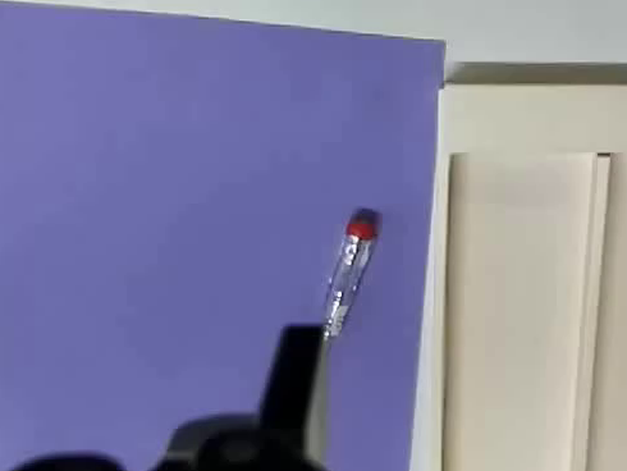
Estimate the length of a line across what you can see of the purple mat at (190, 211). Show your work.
Real size ≈ 24.0 cm
Edge pixels: (178, 424), (202, 20)
Size in pixels = √((202 − 178)² + (424 − 20)²) = 405 px
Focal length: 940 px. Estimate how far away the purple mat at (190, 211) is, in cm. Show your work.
Distance from the camera = focal length × real size / size in pixels = 940 × 24.0 / 405 = 55.7 cm
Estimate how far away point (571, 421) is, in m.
0.569
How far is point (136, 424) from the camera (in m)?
0.572
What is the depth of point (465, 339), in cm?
55.3
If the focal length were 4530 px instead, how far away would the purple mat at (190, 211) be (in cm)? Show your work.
Distance from the camera = focal length × real size / size in pixels = 4530 × 24.0 / 405 = 268.4 cm
